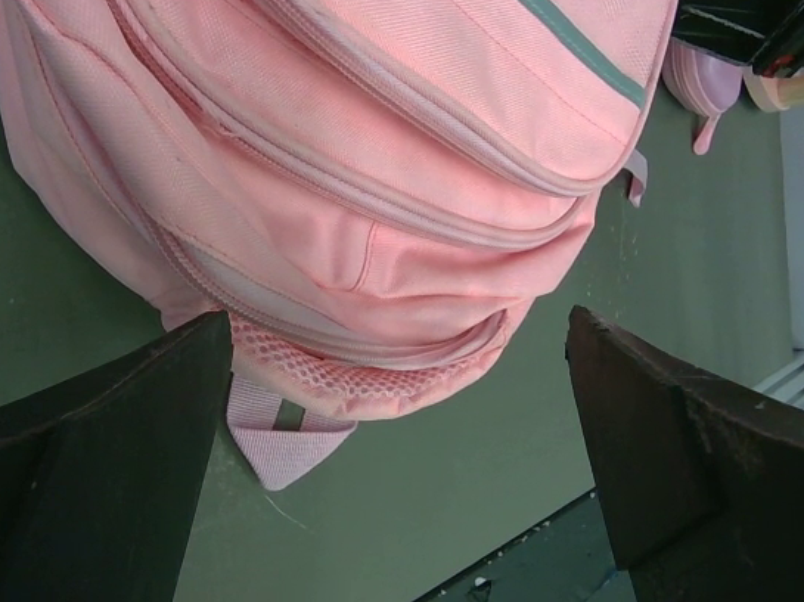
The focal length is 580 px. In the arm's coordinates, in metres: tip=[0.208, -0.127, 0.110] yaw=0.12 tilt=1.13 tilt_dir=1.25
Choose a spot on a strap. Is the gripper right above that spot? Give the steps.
Strap: at (282, 456)
Going straight down, the gripper lands at: (316, 320)
Offset right in the image ≈ 0.023 m (measured in the arm's xy plane; from this camera angle, the point appears left of the landing spot)
Offset up in the image ≈ -0.057 m
Image right, in the arm's axes = (cos(yaw), sin(yaw)) = (cos(0.12), sin(0.12)) = (0.993, 0.120)
Image up, in the arm's axes = (-sin(yaw), cos(yaw)) = (-0.120, 0.993)
Move = offset right · image right + offset up · image up = 0.023 · (0.993, 0.120) + (-0.057) · (-0.120, 0.993) = (0.030, -0.054) m
Target = tip + move = (0.208, -0.127) + (0.030, -0.054) = (0.238, -0.181) m
Length of the move = √(0.030² + (-0.054)²) = 0.062 m
Lined up (within 0.02 m)? 0.062 ≥ 0.02, so no
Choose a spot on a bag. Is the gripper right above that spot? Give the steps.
Bag: at (341, 120)
Going straight down, the gripper lands at: (316, 320)
Offset right in the image ≈ -0.003 m
Offset up in the image ≈ 0.059 m
Image right, in the arm's axes = (cos(yaw), sin(yaw)) = (cos(0.12), sin(0.12)) = (0.993, 0.120)
Image up, in the arm's axes = (-sin(yaw), cos(yaw)) = (-0.120, 0.993)
Move = offset right · image right + offset up · image up = -0.003 · (0.993, 0.120) + 0.059 · (-0.120, 0.993) = (-0.010, 0.058) m
Target = tip + move = (0.208, -0.127) + (-0.010, 0.058) = (0.198, -0.069) m
Length of the move = √((-0.010)² + 0.058²) = 0.059 m
Lined up (within 0.02 m)? 0.059 ≥ 0.02, so no
